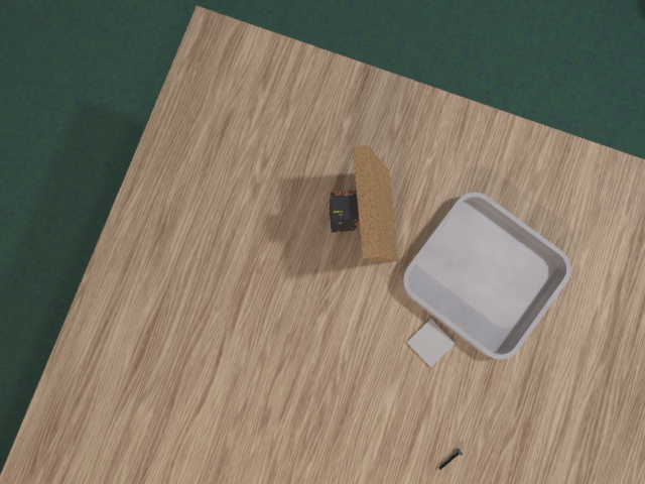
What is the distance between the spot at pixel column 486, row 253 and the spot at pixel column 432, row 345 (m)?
Roughly 0.18 m
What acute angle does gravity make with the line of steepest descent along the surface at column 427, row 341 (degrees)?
Roughly 90°
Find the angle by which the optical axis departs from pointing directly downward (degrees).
Roughly 6°
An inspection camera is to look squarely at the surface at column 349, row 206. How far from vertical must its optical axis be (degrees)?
Roughly 0°
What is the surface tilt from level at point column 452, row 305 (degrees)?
Roughly 0°
